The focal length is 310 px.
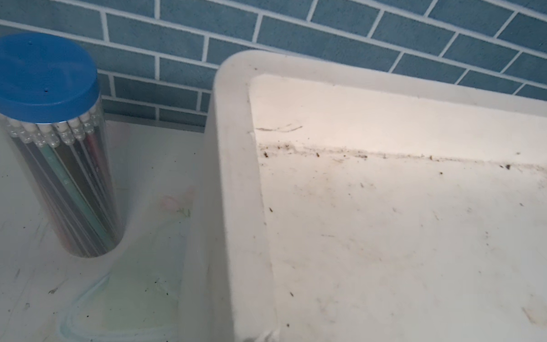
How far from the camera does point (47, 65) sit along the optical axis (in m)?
0.203

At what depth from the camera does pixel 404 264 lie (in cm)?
14.8

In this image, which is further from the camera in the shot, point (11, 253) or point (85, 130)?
point (11, 253)

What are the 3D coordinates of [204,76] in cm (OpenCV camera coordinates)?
(-10.0, -12.2, 45.2)

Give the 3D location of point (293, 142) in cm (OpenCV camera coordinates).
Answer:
(1.0, -1.3, 16.8)

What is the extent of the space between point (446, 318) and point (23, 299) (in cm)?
36.4

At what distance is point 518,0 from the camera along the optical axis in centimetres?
43.1

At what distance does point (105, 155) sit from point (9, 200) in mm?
184

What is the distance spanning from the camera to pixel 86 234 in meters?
0.295

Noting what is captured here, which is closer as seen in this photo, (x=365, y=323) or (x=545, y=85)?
(x=365, y=323)

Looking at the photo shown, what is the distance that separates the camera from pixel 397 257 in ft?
0.490

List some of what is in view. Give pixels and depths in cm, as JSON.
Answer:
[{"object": "cabinet", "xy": [238, 199], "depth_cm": 10.3}]

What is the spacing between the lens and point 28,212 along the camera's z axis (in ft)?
1.105

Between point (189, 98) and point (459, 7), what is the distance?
38.0cm

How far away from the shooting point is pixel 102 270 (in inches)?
12.69

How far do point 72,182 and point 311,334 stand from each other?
0.219m

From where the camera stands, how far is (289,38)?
1.401 feet

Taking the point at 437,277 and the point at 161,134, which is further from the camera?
the point at 161,134
